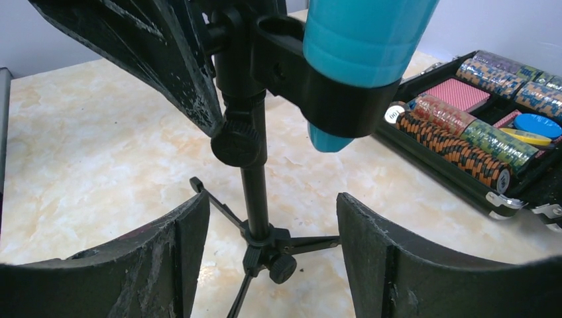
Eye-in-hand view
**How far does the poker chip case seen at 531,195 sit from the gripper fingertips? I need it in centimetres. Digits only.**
26.7

